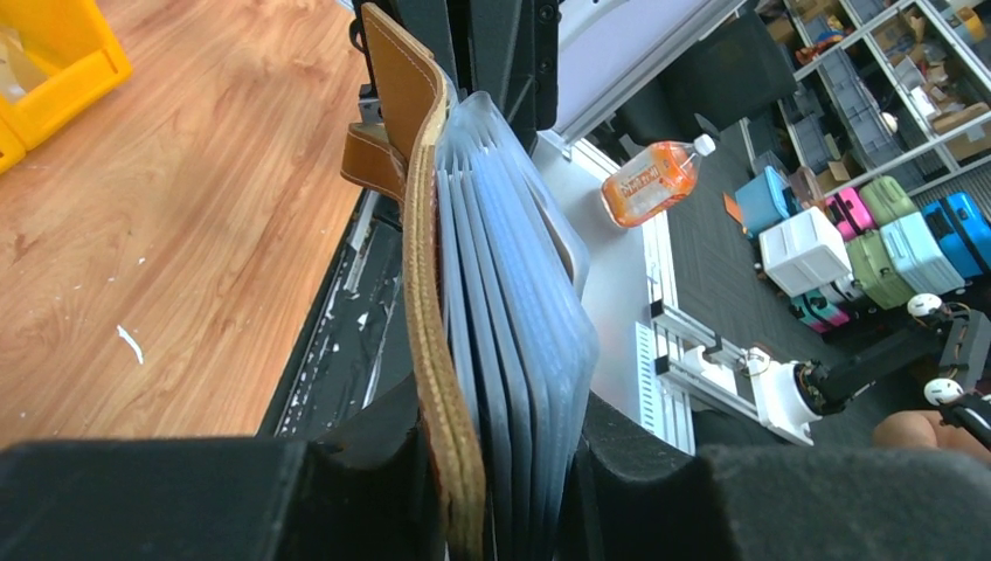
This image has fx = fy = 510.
The lateral correction needed for the leather cover at 421,234 is to the left.
The leather cover at 421,234 appears at a camera distance of 8.0 cm.
